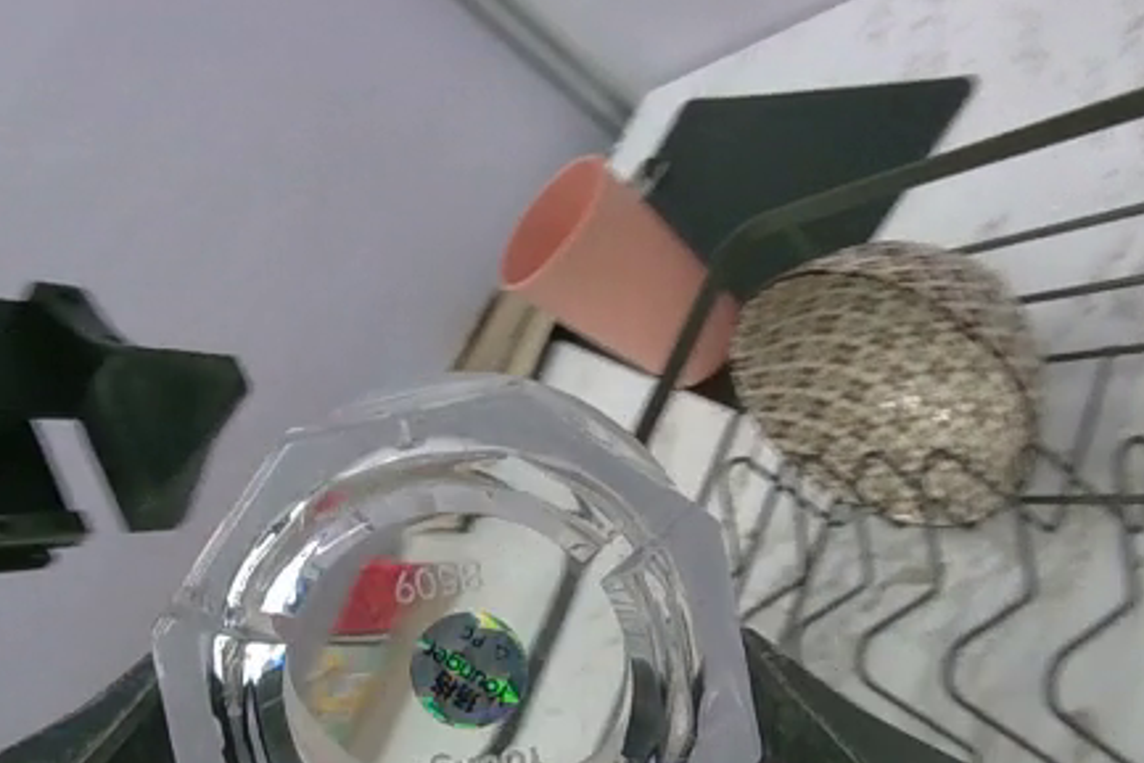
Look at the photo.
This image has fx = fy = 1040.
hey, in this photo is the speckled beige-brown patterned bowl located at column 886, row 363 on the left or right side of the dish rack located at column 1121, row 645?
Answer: Left
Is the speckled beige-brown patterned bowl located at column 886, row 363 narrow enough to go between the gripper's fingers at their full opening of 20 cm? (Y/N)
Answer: Y
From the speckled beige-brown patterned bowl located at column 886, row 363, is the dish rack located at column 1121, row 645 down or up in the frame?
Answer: Down
